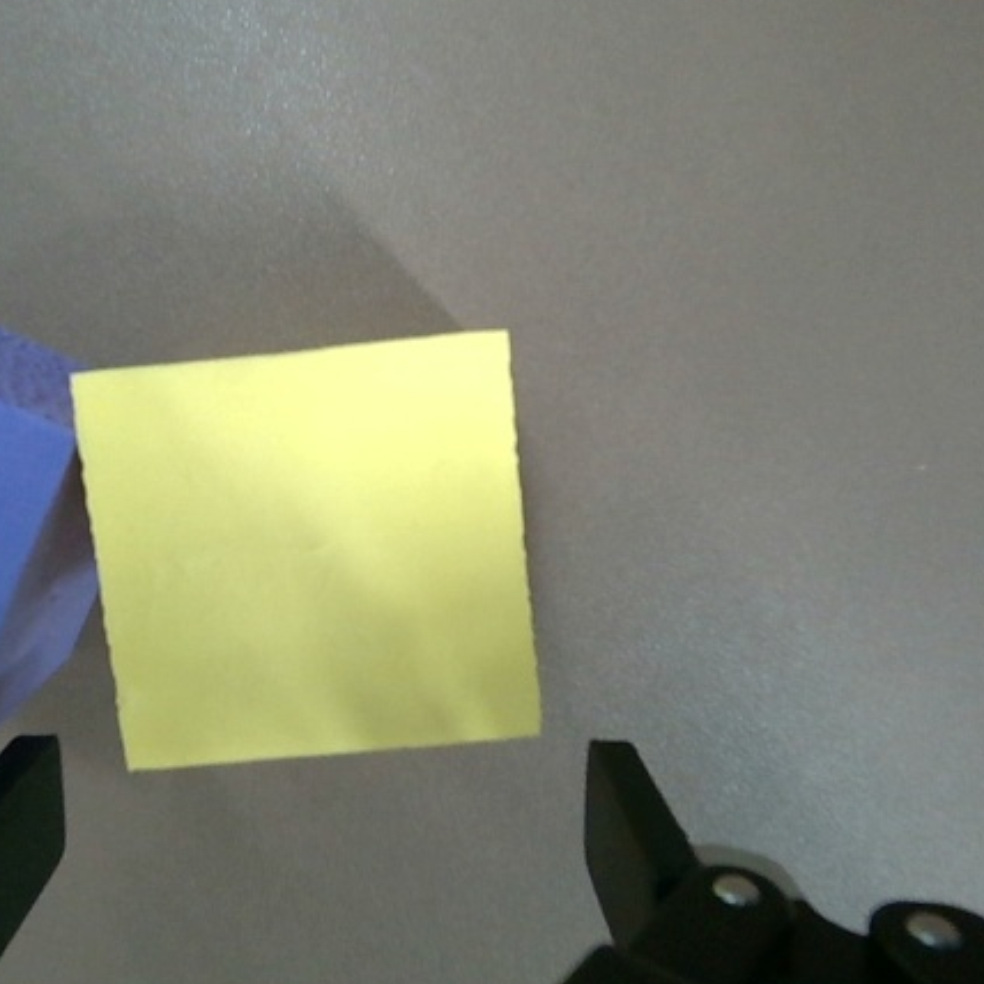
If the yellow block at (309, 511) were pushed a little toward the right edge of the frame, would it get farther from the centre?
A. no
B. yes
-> A
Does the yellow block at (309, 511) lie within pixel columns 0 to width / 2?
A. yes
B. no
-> A
